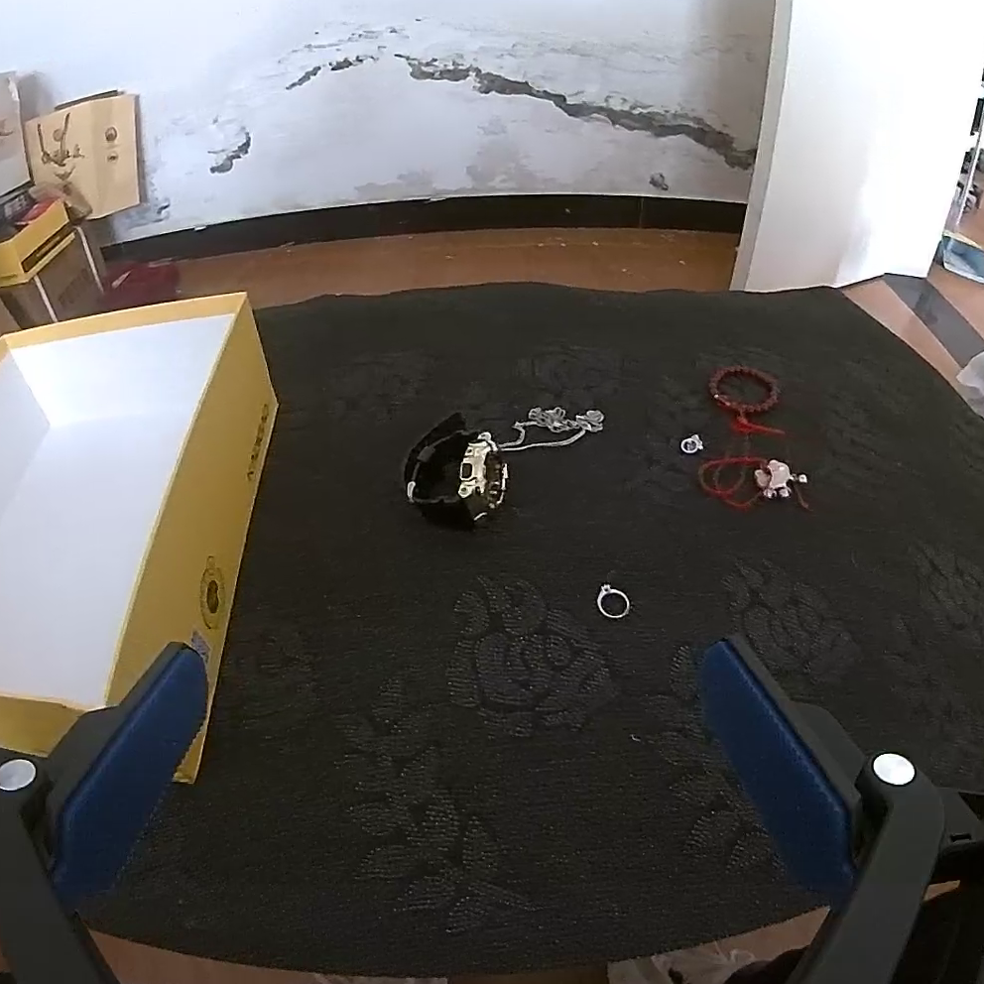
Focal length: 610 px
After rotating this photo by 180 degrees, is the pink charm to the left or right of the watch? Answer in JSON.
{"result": "left"}

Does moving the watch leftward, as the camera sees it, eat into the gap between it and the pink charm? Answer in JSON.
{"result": "no"}

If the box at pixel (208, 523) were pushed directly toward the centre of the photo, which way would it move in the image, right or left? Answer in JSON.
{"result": "right"}

